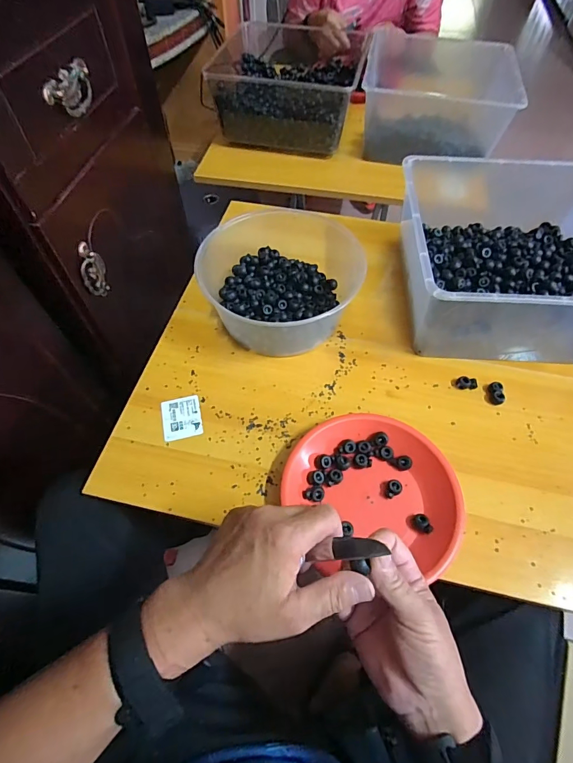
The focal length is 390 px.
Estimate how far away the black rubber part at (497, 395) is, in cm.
53.5
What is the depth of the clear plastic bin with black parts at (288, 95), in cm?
87.6
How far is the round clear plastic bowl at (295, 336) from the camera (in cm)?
59.2
